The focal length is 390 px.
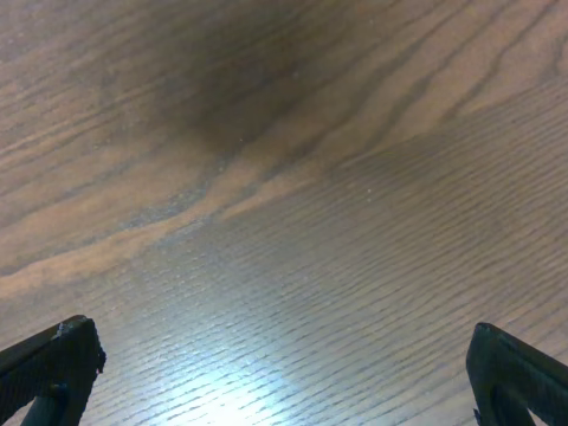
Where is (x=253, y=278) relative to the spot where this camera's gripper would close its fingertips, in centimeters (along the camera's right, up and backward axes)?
(-1.6, -0.3, -12.5)

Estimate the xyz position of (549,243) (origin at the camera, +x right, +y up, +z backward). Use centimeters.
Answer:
(15.8, -1.8, -22.9)

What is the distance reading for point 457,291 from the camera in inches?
8.90

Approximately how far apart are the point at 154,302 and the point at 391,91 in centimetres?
18.3

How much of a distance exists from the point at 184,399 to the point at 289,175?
0.463 ft

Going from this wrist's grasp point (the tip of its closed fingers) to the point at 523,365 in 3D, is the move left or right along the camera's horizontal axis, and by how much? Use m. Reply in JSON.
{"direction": "right", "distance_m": 0.048}

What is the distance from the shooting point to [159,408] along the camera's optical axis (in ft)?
0.710

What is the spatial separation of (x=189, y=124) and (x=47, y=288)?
0.123 metres

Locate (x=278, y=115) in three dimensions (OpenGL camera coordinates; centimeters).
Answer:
(-0.3, 5.7, -22.2)

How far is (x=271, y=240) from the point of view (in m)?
0.221

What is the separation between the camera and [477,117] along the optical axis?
228 millimetres

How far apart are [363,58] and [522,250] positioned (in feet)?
0.483

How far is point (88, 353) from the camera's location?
91 millimetres

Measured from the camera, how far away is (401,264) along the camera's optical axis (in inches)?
8.84

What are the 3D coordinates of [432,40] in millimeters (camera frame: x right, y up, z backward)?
(88, 102, -227)

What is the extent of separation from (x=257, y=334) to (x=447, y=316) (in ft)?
0.366

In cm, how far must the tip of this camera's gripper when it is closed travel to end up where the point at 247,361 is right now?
13.6

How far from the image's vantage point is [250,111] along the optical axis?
0.221 metres

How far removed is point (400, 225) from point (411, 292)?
0.131ft

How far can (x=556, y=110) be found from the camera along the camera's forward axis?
23.1 cm

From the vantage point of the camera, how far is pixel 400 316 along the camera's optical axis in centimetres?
22.4

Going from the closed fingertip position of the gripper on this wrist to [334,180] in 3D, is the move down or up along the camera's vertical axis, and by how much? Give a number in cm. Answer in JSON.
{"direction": "up", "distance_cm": 5.3}
